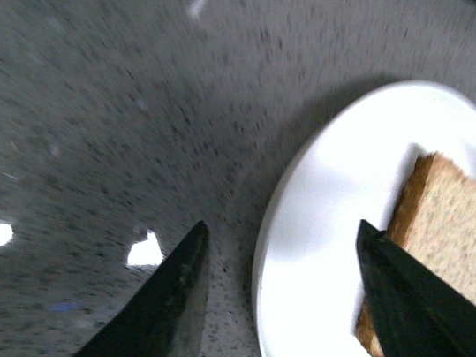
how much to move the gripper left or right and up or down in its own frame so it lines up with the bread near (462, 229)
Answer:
In the gripper's own frame, pointing the fingers straight at the bread near (462, 229) calls for a shift of 0.103 m to the right and 0.051 m down.
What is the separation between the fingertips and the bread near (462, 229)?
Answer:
The straight-line distance between the gripper tips and the bread near (462, 229) is 0.130 m.
